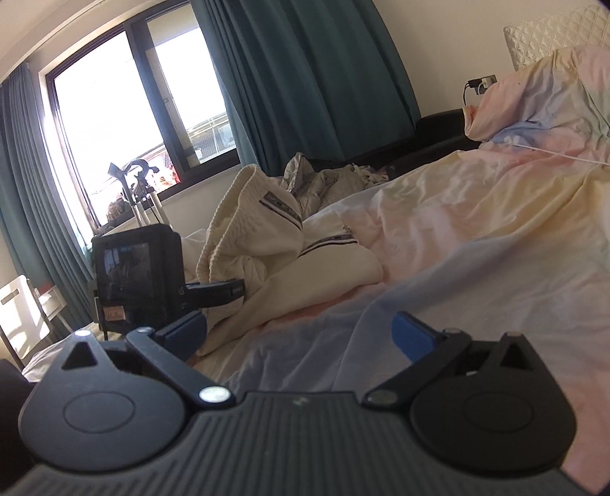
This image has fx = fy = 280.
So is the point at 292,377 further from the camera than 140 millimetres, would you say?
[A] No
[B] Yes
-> B
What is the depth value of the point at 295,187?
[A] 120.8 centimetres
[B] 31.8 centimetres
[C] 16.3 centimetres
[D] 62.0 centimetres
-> A
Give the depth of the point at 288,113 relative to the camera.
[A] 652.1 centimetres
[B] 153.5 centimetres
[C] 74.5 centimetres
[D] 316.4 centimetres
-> B
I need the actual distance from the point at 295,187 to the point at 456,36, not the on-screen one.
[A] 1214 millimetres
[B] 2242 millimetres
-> A
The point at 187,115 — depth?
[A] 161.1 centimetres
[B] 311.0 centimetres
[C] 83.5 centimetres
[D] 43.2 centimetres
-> A
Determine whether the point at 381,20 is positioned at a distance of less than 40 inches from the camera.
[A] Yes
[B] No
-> B
